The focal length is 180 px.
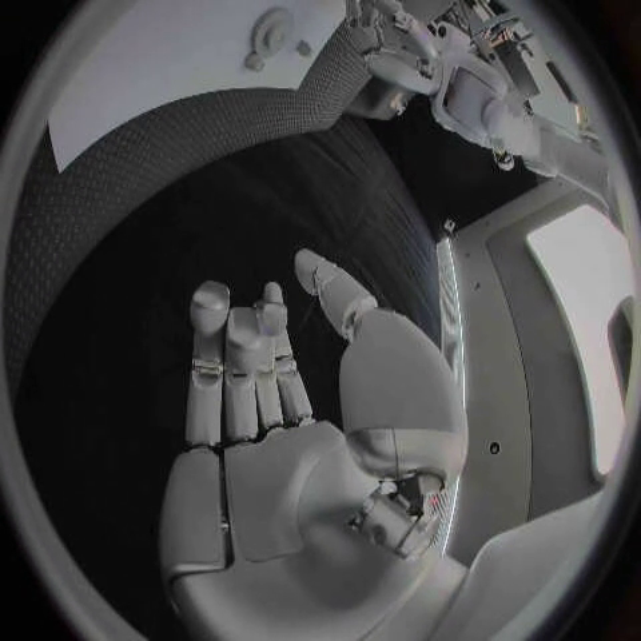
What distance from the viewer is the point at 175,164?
169mm

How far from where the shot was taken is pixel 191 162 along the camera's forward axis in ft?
0.64

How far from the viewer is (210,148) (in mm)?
209

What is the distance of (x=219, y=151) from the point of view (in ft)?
0.76
